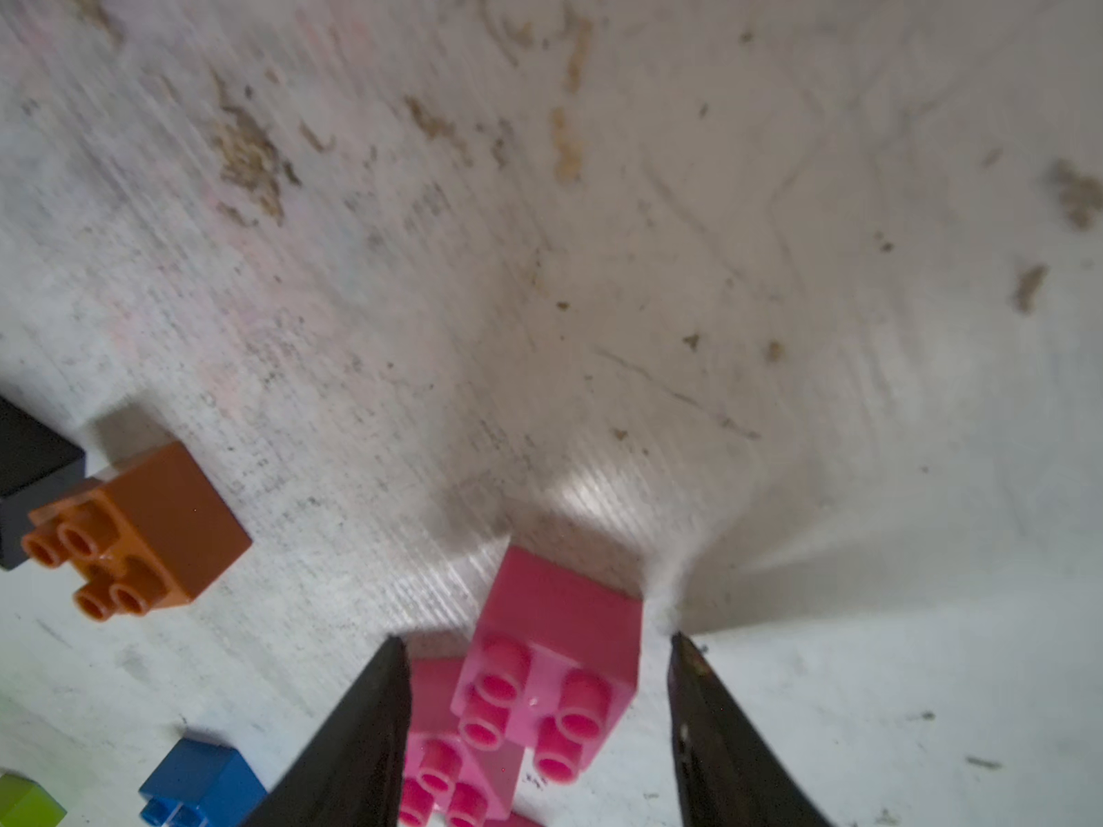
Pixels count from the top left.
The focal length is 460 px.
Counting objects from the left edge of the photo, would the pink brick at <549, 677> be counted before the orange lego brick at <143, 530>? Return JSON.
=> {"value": "no"}
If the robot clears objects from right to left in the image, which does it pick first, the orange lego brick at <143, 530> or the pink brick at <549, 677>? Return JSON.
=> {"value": "the pink brick"}
